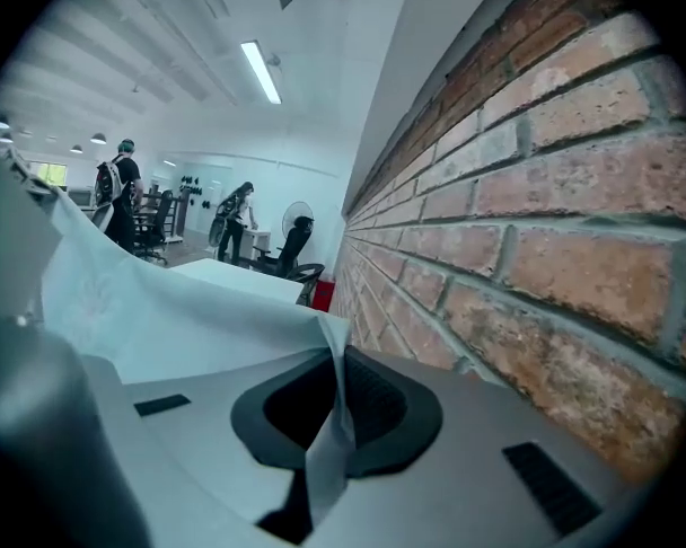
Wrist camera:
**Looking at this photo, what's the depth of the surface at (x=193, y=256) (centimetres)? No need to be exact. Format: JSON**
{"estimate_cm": 278}

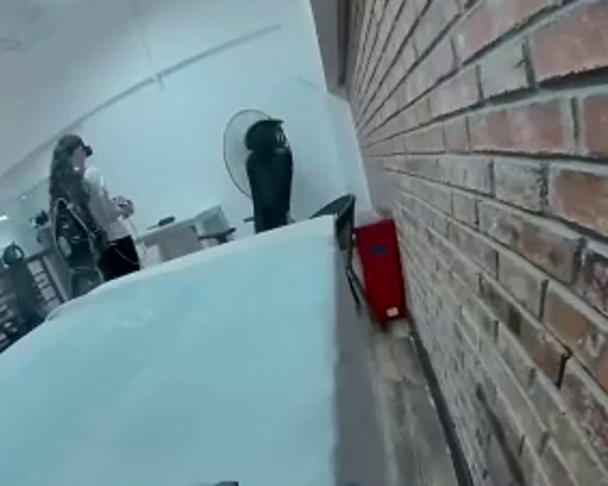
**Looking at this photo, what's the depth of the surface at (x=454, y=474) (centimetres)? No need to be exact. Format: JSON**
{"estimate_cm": 76}

